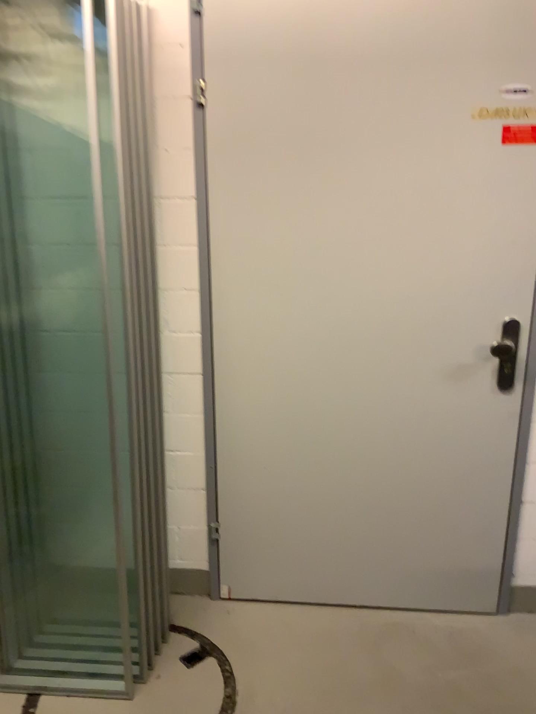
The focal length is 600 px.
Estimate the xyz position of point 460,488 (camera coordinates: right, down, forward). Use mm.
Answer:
(674, 484, 2078)

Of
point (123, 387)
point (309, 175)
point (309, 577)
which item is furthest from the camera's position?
point (309, 577)

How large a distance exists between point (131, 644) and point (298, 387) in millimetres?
973

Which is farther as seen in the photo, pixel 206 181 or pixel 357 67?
pixel 206 181

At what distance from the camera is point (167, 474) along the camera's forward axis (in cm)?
218

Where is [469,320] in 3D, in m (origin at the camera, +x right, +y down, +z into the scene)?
(0.65, -0.09, 1.92)

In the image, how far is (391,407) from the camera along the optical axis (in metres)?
2.02

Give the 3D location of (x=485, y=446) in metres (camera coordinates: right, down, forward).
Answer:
(0.74, 0.33, 2.03)

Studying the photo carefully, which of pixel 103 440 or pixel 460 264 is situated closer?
pixel 460 264

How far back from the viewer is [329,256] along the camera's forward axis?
6.26ft

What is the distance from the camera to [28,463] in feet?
6.78

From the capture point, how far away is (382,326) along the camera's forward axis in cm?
195

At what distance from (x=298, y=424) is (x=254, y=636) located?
0.76 metres

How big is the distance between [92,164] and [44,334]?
27.1 inches

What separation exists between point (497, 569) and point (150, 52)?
2083 millimetres

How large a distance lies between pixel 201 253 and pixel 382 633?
1452mm

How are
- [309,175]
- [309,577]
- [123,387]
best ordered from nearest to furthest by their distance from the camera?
[123,387], [309,175], [309,577]

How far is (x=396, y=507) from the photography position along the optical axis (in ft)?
6.96

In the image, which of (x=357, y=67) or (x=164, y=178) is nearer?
(x=357, y=67)

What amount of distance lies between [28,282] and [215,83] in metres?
0.90

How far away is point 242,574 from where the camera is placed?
226 cm

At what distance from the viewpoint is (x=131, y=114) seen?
1718mm

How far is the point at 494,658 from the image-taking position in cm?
198
